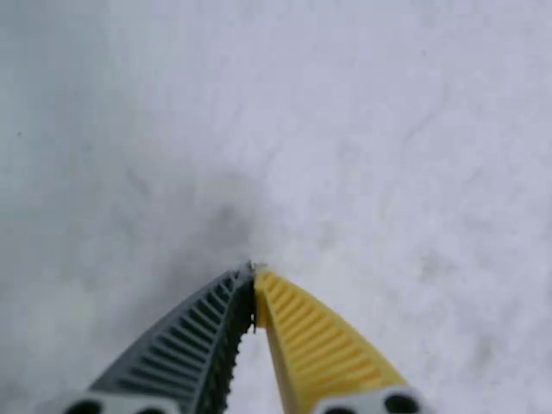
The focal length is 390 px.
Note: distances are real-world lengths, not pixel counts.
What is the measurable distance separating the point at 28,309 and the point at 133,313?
0.038m

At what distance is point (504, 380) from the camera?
138 millimetres

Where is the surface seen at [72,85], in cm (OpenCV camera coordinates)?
(-7.2, -4.3, 13.8)

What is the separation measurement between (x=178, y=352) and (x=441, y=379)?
0.098 meters

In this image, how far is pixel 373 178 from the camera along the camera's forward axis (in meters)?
0.138

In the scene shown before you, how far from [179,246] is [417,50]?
10.9cm

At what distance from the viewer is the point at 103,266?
0.455 feet

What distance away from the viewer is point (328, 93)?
13.8 cm

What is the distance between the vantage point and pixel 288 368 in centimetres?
8.8

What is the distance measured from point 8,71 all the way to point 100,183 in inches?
2.04

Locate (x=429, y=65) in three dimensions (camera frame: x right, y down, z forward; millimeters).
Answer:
(54, -50, 138)

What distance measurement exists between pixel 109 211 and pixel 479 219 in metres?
0.131

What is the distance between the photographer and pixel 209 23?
0.138 metres

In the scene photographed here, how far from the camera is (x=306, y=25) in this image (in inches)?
5.43

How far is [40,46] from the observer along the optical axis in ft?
0.453

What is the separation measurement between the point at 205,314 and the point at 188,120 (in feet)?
0.227

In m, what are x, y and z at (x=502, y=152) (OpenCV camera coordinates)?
(0.080, -0.020, 0.138)

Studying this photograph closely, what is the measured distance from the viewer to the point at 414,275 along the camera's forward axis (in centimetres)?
13.8
